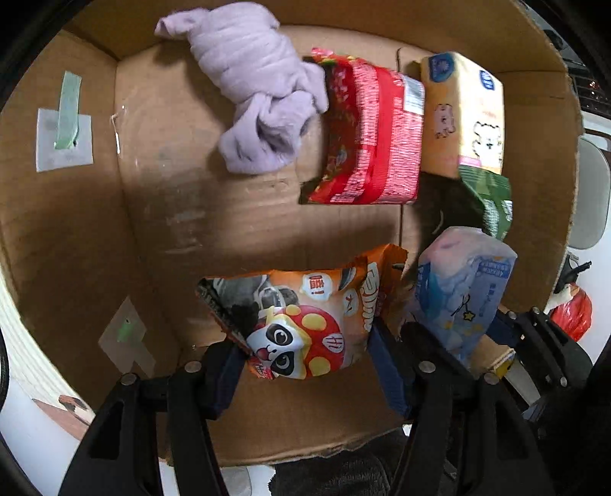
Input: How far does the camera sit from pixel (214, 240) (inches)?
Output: Its depth is about 6 in.
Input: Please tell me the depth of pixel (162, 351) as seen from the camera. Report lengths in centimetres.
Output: Its depth is about 14 cm.
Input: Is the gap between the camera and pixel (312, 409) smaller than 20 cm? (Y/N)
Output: Y
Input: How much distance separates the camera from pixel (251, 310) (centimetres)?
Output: It's roughly 9 cm from the lens.
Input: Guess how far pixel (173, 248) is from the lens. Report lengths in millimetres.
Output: Looks like 148 mm.
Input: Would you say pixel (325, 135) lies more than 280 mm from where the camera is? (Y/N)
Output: N
